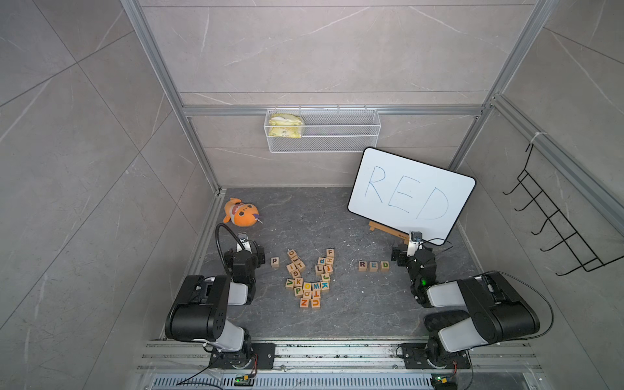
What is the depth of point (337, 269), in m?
0.946
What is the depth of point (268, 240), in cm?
103.7
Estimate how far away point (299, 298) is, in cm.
85.6
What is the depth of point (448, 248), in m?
1.008
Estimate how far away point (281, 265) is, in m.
0.958
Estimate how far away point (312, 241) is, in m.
1.031
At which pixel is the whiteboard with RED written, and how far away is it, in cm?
(405, 194), 94.6 cm
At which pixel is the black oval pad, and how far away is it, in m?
(435, 321), 0.787 m
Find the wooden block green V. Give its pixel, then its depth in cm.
(289, 283), 88.1 cm
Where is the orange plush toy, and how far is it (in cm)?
(240, 213), 101.4 cm
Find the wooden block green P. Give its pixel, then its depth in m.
(298, 291), 0.862 m
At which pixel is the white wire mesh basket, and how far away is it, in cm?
(283, 135), 88.1 cm
